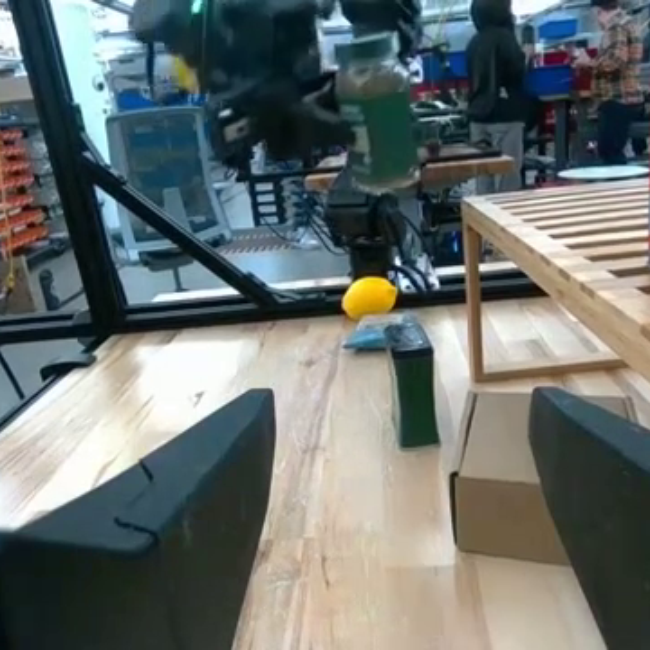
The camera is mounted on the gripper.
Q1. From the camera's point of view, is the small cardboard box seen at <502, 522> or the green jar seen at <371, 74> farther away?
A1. The green jar.

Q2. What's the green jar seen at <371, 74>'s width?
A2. 4.7 centimetres.

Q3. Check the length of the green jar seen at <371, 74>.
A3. 10.5 centimetres.

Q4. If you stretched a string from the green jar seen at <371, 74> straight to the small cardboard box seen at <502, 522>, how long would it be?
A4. 30.2 centimetres.

